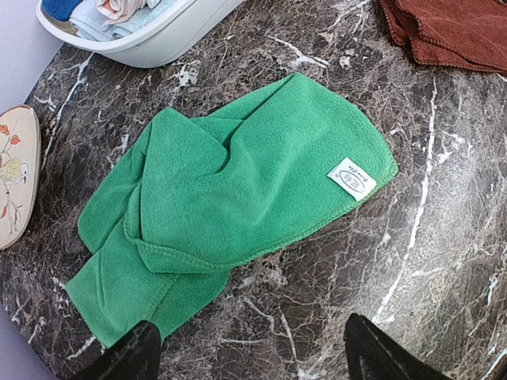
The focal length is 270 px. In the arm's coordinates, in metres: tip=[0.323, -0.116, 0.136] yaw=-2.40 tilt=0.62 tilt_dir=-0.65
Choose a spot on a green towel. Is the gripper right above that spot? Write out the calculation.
Green towel: pixel (210, 193)
Going straight down, the gripper lands at: (272, 284)
Gap right in the image ≈ -0.039 m
Gap up in the image ≈ 0.071 m
Image right, in the arm's axes = (cos(yaw), sin(yaw)) = (cos(-2.40), sin(-2.40)) = (-0.737, -0.675)
Image up, in the arm's axes = (-sin(yaw), cos(yaw)) = (0.675, -0.737)
Move = gap right × image right + gap up × image up = -0.039 × (-0.737, -0.675) + 0.071 × (0.675, -0.737) = (0.077, -0.026) m
Target = tip + move = (0.323, -0.116) + (0.077, -0.026) = (0.400, -0.142) m
Length of the move = √(0.077² + (-0.026)²) = 0.081 m
Lined up (within 0.02 m)? 0.081 ≥ 0.02, so no
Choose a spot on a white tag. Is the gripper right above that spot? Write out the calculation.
White tag: pixel (347, 174)
Going straight down, the gripper lands at: (272, 284)
Gap right in the image ≈ 0.065 m
Gap up in the image ≈ 0.087 m
Image right, in the arm's axes = (cos(yaw), sin(yaw)) = (cos(-2.40), sin(-2.40)) = (-0.737, -0.675)
Image up, in the arm's axes = (-sin(yaw), cos(yaw)) = (0.675, -0.737)
Move = gap right × image right + gap up × image up = 0.065 × (-0.737, -0.675) + 0.087 × (0.675, -0.737) = (0.011, -0.108) m
Target = tip + move = (0.323, -0.116) + (0.011, -0.108) = (0.334, -0.224) m
Length of the move = √(0.011² + (-0.108)²) = 0.109 m
Lined up (within 0.02 m)? 0.109 ≥ 0.02, so no
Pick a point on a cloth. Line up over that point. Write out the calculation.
Cloth: pixel (460, 35)
Going straight down, the gripper lands at: (272, 284)
Gap right in the image ≈ 0.229 m
Gap up in the image ≈ 0.239 m
Image right, in the arm's axes = (cos(yaw), sin(yaw)) = (cos(-2.40), sin(-2.40)) = (-0.737, -0.675)
Image up, in the arm's axes = (-sin(yaw), cos(yaw)) = (0.675, -0.737)
Move = gap right × image right + gap up × image up = 0.229 × (-0.737, -0.675) + 0.239 × (0.675, -0.737) = (-0.007, -0.331) m
Target = tip + move = (0.323, -0.116) + (-0.007, -0.331) = (0.316, -0.447) m
Length of the move = √((-0.007)² + (-0.331)²) = 0.331 m
Lined up before the move (within 0.02 m)? 0.331 ≥ 0.02, so no
